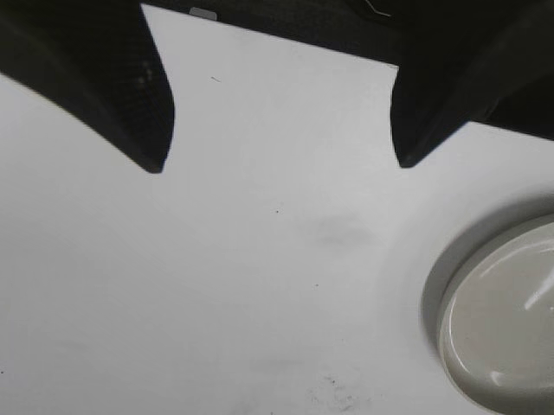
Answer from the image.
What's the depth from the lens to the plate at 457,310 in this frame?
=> 38.0 cm or so.
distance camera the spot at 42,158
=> 32.7 cm.
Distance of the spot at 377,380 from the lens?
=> Roughly 42.3 cm.
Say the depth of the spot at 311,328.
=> Approximately 39.6 cm.
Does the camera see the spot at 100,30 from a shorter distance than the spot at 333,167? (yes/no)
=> yes
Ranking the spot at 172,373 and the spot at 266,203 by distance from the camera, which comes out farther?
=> That's the spot at 172,373.
